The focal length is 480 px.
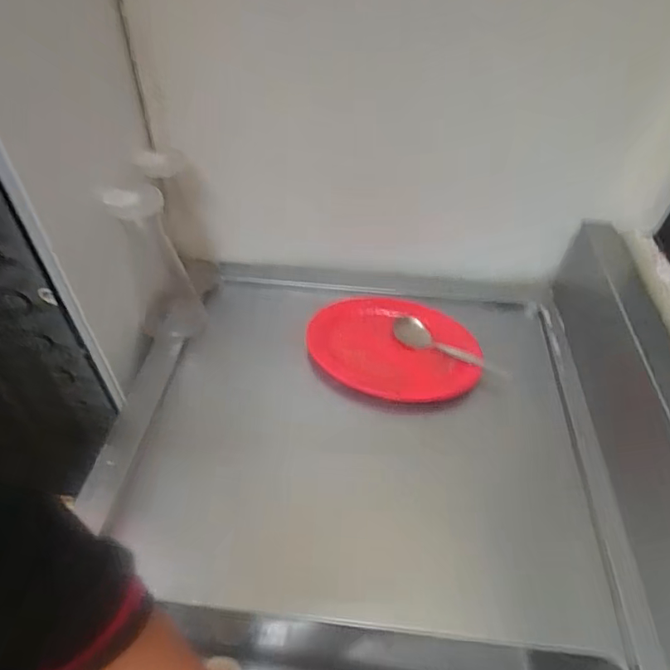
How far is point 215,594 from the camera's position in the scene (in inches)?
22.07

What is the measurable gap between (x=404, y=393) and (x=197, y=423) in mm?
334

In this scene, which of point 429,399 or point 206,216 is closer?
point 429,399

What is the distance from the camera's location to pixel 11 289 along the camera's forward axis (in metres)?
0.625

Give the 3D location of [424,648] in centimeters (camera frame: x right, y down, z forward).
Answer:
(13.6, 47.2, 72.4)

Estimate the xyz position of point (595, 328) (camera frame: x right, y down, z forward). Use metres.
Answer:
(0.395, -0.009, 0.727)

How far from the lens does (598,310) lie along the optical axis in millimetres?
729

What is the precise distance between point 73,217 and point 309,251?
429 millimetres

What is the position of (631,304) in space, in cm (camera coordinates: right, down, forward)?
(38.8, -4.0, 62.8)

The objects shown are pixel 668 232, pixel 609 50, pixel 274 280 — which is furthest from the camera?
pixel 274 280

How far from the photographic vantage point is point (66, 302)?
2.151 feet

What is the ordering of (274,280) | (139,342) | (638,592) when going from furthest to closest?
(274,280), (139,342), (638,592)

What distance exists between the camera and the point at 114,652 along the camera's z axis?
0.332 m

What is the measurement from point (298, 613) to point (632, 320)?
0.551m

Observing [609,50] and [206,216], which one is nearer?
[609,50]

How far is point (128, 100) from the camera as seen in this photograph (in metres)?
0.790

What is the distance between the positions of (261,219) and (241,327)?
21.7 centimetres

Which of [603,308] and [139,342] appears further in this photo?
[139,342]

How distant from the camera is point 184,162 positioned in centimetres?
84.4

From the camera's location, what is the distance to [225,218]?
37.67 inches

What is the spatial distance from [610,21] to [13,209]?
60.5 centimetres

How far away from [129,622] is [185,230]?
827 millimetres

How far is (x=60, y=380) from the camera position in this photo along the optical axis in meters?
0.767
